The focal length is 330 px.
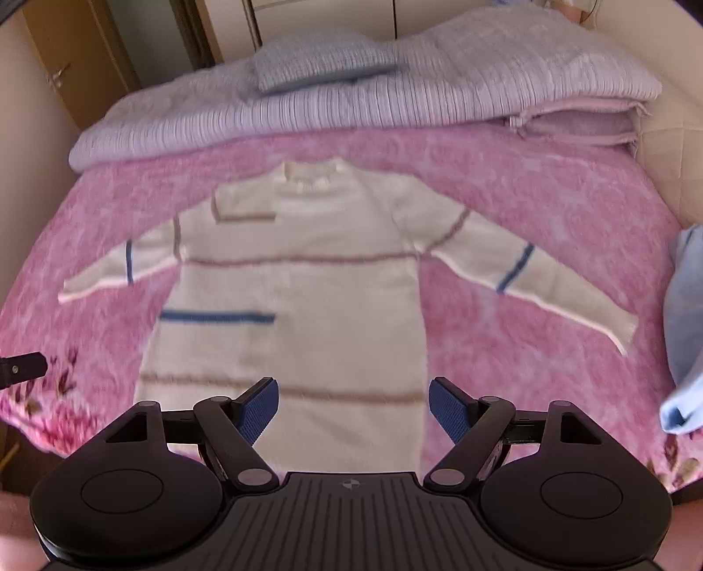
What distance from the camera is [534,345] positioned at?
0.439 meters

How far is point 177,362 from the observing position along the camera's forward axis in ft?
1.546

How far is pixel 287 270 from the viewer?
553 mm

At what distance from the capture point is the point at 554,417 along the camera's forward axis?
0.075 m

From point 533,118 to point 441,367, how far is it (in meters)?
0.729

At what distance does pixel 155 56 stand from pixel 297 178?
3.340m

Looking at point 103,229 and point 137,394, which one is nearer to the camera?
point 137,394

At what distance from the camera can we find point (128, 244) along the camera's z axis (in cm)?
66.5

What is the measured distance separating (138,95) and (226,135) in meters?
0.806

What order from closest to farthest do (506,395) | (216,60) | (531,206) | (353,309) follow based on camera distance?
(506,395)
(353,309)
(531,206)
(216,60)

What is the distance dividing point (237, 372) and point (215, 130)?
2.308 feet

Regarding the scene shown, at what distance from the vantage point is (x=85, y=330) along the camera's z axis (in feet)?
1.779

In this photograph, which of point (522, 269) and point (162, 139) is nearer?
point (522, 269)

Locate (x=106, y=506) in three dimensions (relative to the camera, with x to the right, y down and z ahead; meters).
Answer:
(-0.046, 0.037, 0.039)

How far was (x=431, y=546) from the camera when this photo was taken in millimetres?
41

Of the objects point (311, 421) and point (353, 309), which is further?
point (353, 309)

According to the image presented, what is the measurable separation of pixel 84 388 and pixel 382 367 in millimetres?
569

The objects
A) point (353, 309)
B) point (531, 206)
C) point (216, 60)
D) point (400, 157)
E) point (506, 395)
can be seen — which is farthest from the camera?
point (216, 60)

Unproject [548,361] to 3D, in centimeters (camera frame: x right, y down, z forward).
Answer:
(29.2, 8.2, 42.1)

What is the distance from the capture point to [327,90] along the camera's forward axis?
714 millimetres

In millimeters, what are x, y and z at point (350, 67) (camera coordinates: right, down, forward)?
(-3, -653, 727)

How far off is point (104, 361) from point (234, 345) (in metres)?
0.305

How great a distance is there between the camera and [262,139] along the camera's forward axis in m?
0.803
